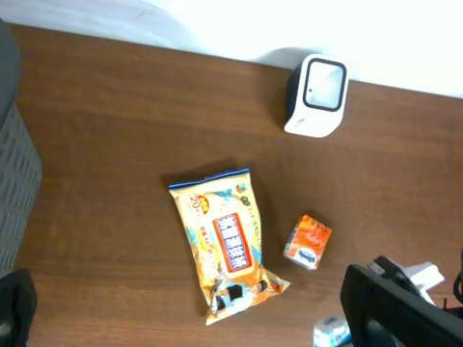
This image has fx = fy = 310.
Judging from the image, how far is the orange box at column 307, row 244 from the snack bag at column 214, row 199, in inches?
It's about 6.8 inches.

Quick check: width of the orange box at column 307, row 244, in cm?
Roughly 5.8 centimetres.

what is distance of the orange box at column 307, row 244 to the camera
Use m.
That's 0.516 metres.

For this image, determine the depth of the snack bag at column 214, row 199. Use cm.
The camera is 50.0 centimetres from the snack bag at column 214, row 199.

